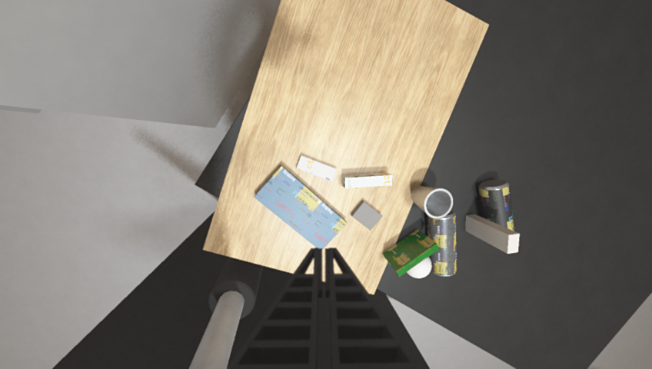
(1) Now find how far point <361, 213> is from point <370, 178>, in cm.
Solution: 7.7
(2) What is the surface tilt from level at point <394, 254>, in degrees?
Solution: 90
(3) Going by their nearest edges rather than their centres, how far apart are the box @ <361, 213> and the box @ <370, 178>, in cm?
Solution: 3.3
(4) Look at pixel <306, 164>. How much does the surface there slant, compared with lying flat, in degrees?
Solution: 0
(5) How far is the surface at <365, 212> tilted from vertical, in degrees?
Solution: 90
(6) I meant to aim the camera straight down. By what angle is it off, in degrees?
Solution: 13
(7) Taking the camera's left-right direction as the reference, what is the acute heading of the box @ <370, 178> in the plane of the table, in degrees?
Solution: 2
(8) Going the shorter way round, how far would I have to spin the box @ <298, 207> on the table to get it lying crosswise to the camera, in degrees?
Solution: 43
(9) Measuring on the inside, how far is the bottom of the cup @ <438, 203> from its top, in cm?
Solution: 6.6
